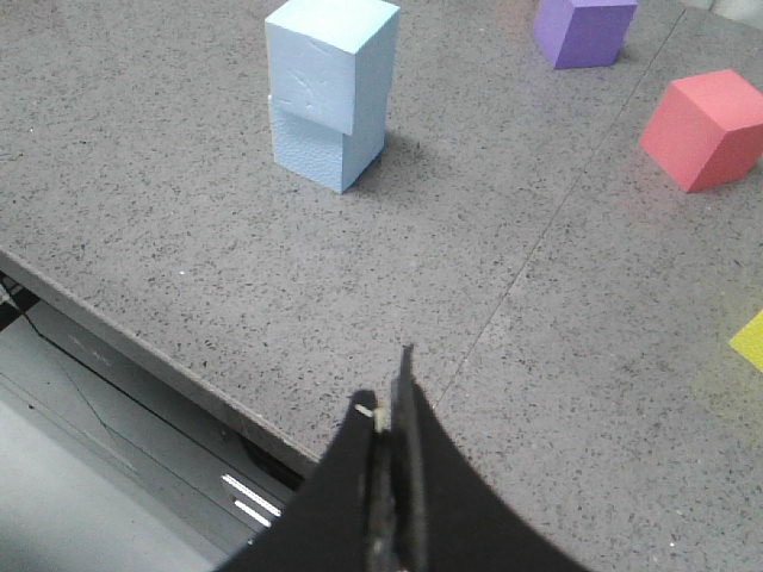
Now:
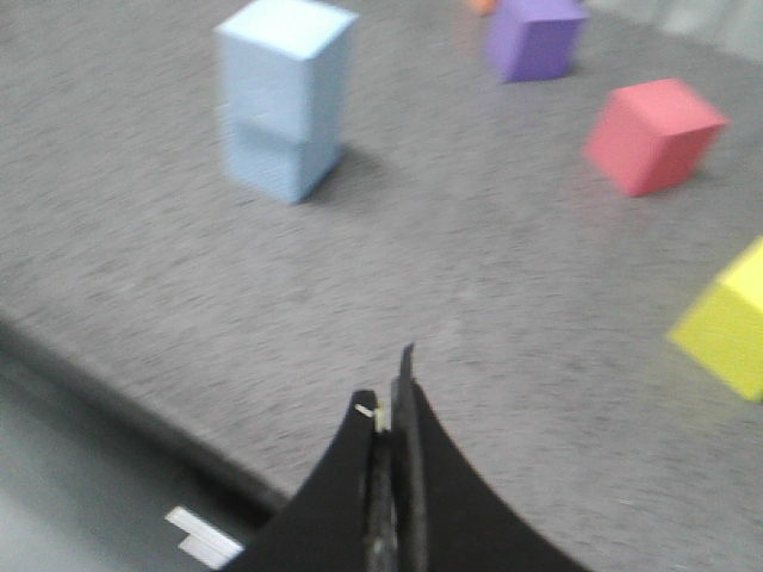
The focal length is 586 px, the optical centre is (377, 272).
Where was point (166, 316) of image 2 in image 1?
[217, 304]
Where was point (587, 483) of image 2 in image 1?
[640, 487]
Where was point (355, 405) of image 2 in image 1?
on the gripper
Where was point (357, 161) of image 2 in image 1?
[402, 150]
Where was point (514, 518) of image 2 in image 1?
on the gripper
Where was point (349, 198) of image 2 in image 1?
[397, 188]
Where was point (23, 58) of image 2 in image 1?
[72, 42]
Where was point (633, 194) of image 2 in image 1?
[689, 190]
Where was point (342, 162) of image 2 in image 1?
[388, 151]
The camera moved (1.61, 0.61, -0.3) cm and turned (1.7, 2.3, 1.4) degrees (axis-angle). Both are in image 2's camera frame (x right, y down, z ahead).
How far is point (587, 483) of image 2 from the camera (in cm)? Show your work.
Match in image 1: (640, 487)
Lens distortion: small
Without the rotation = (640, 487) rotated by (-1.7, -2.3, -1.4) degrees = (620, 497)
Parallax in x = 620 - 587 = 33 px
Pixels from centre = 620 - 377 = 243 px
Depth = (focal length × move right - pixels from centre × move ahead) / parallax = (586 × 1.61 - 243 × (-0.3)) / 33 = (943.46 - (-72.9)) / 33 = 1016.36 / 33 = 30.8 cm
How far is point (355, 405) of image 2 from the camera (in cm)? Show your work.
Match in image 1: it moves with the camera, so can't triangulate
Estimated depth ≈ 10.4 cm
